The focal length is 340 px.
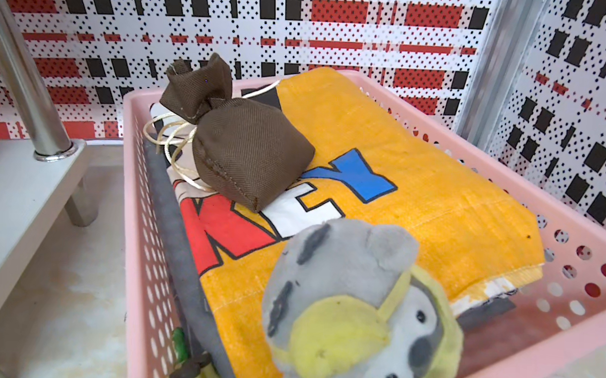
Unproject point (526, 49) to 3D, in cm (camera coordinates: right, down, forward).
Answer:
(26.4, -15.1, 42.6)

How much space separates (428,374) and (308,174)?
16.0 cm

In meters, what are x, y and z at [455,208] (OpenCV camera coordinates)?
(0.095, 0.012, 0.213)

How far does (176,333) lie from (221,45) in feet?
1.196

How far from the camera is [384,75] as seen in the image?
1.552 ft

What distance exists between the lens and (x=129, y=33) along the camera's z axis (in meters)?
0.430

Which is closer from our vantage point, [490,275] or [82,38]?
[490,275]

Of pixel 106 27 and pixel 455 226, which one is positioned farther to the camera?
pixel 106 27

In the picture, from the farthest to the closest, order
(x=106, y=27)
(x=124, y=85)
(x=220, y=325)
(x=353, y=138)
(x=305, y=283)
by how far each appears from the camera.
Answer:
(x=124, y=85), (x=106, y=27), (x=353, y=138), (x=220, y=325), (x=305, y=283)

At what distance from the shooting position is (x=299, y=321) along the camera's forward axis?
115mm

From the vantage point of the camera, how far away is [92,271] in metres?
0.262

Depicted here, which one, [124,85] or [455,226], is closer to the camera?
[455,226]

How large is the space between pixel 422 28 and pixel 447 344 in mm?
413

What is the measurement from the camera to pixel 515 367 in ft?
0.447

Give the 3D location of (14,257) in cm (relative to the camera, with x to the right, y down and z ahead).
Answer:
(-16.7, 3.8, 18.6)

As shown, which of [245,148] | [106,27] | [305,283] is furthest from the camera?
[106,27]

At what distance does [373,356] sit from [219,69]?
19.3cm

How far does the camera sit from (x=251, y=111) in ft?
0.753

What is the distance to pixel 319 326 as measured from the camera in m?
0.113

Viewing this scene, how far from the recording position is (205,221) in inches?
8.09

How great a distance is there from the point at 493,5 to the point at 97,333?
0.526 metres

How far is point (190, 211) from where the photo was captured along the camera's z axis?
0.212 m

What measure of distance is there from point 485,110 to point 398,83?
122mm
